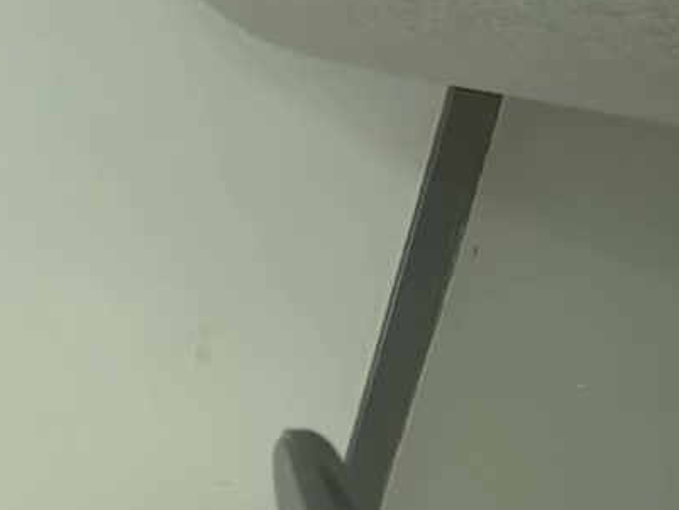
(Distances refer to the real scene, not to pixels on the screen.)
A straight line from pixel x=383, y=461 to pixel x=48, y=437 would be 30 cm long.
Of the two, pixel x=644, y=7 and pixel x=383, y=461, the farther is pixel x=383, y=461.
Pixel x=652, y=7 appears at a camera distance of 21 cm.
Out of pixel x=520, y=0 and pixel x=48, y=437, closest to the camera is pixel x=520, y=0.
Pixel x=644, y=7 and pixel x=115, y=102 are 40 cm apart.
Pixel x=278, y=321 appears at a camera distance of 65 cm.
In camera coordinates, pixel x=115, y=102 has a depth of 54 cm.
